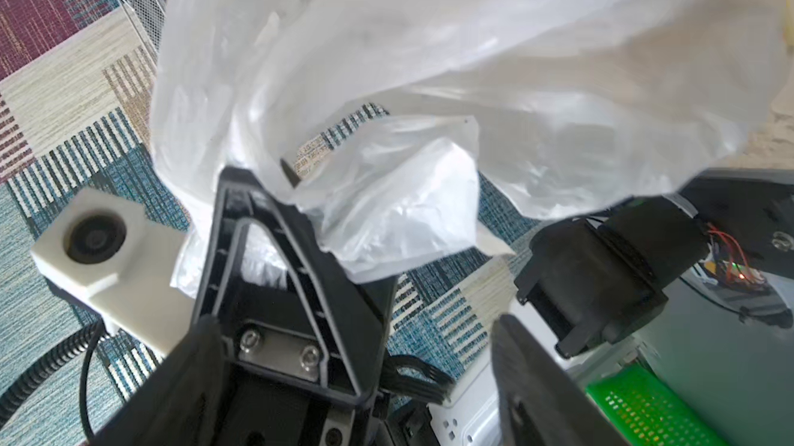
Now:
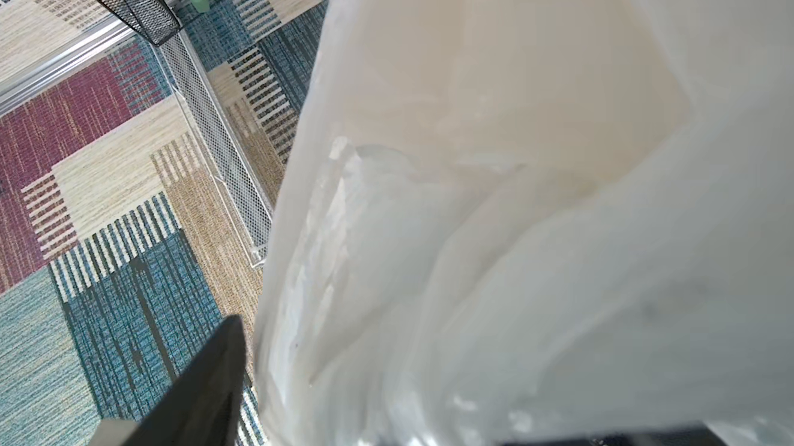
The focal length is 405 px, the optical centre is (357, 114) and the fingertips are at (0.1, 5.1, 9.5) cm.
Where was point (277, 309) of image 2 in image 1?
[172, 100]
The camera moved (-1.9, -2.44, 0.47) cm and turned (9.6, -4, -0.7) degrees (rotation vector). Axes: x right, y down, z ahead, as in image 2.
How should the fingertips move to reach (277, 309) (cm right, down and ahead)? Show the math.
In image 1: (172, 100)
Lens distortion: small, but non-square pixels can throw off triangulation
Depth by eye ≈ 9.2 cm
Right of the camera ≈ -1.8 cm
Down from the camera ≈ 4.1 cm
Offset = (right, down, depth) − fingertips = (-1.8, 4.1, 9.2) − (0.1, 5.1, 9.5) = (-1.9, -1.0, -0.3) cm
Between the fingers? yes
